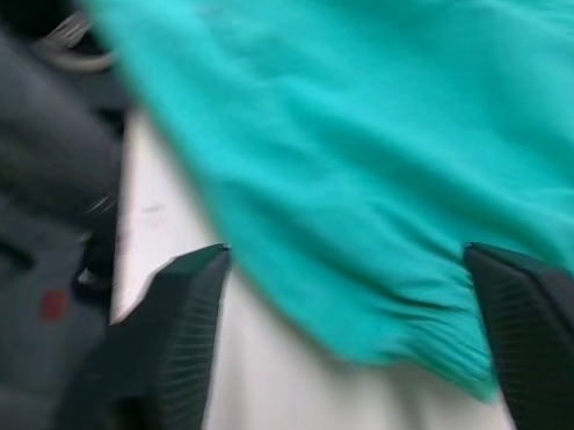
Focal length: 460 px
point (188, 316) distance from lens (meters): 0.071
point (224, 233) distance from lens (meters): 0.161
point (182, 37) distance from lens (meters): 0.186
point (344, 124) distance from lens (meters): 0.175
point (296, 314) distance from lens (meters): 0.153
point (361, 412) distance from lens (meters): 0.148
